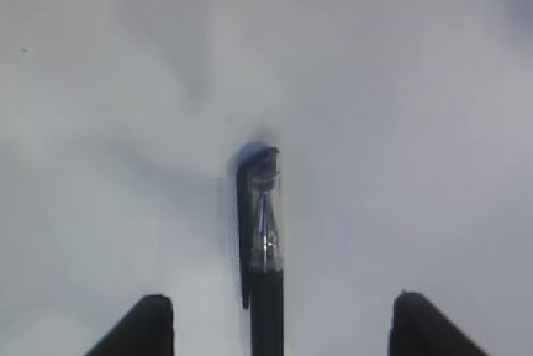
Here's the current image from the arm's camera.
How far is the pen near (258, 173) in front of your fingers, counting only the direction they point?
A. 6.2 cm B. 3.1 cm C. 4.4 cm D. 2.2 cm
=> A
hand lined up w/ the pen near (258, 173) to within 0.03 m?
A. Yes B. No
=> A
